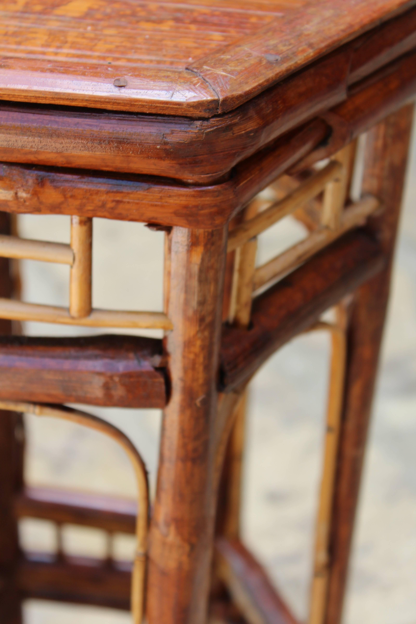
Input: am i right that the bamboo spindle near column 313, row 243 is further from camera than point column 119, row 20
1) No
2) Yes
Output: 2
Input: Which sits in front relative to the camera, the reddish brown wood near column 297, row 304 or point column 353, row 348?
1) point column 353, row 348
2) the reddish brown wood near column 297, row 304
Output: 2
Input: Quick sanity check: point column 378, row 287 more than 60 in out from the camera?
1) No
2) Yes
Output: 1
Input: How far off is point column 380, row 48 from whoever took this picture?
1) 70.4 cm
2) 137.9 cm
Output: 1
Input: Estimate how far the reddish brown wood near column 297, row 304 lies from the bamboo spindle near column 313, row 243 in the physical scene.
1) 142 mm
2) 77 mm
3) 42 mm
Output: 3
